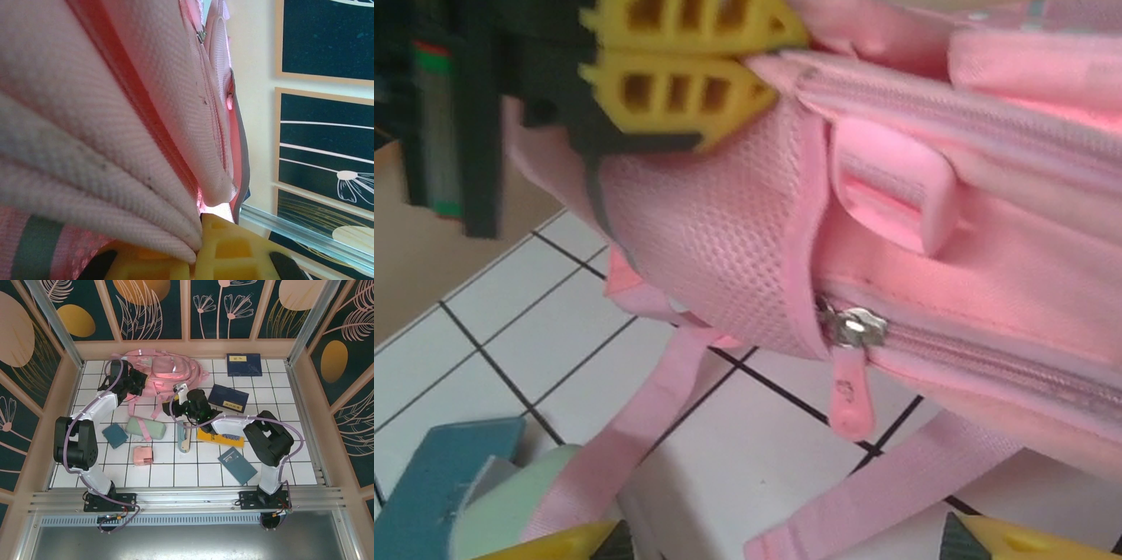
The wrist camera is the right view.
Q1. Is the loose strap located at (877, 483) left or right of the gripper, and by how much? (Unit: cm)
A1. Right by 4.0 centimetres.

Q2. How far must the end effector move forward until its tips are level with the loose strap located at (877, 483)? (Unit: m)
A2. Around 0.119 metres.

